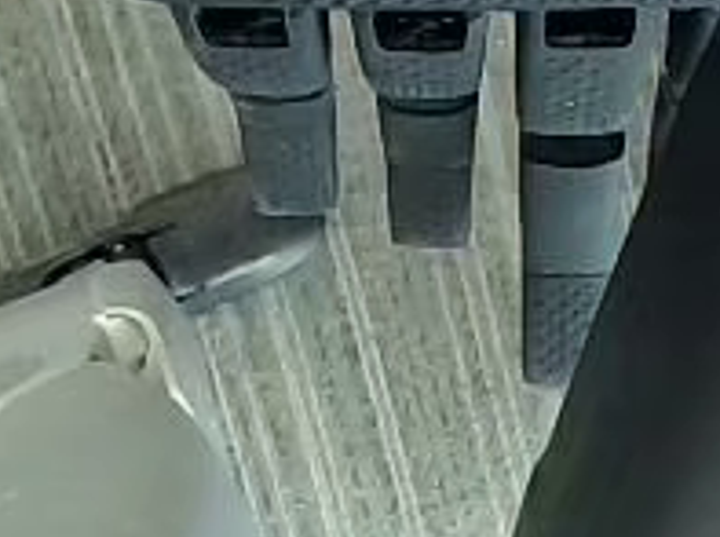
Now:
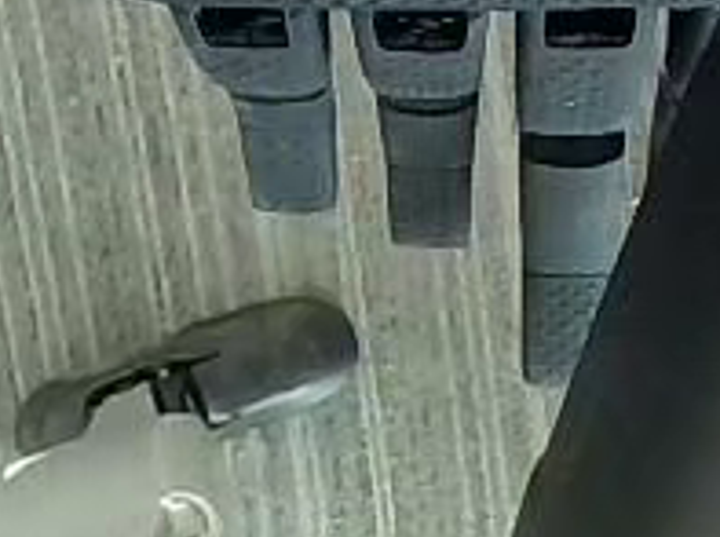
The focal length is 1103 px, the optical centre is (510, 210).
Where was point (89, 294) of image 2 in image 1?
[34, 178]
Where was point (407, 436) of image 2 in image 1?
[392, 306]
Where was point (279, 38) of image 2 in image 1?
on the gripper
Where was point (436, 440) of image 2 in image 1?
[424, 298]
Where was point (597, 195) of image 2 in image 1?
on the gripper
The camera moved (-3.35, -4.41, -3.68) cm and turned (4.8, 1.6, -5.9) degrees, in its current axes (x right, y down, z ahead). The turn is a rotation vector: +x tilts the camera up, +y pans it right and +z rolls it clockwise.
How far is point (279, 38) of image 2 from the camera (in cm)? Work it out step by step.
Same point in image 1: it moves with the camera, so can't triangulate
Depth ≈ 12.4 cm
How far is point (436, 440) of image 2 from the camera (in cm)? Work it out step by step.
Same point in image 1: (424, 298)
Lens distortion: small
Corrected for the turn = (424, 298) rotated by (-4.8, -1.6, 5.9) degrees = (378, 381)
Disparity in y = 381 − 440 = -59 px
Pixels from centre = 381 − 210 = 171 px
Depth = (focal length × move down − pixels from centre × move ahead) ÷ disparity = (1103 × (-4.41) − 171 × (-3.68)) ÷ (-59) = (-4864.23 − (-629.28)) ÷ (-59) = -4234.95 ÷ (-59) = 71.8 cm
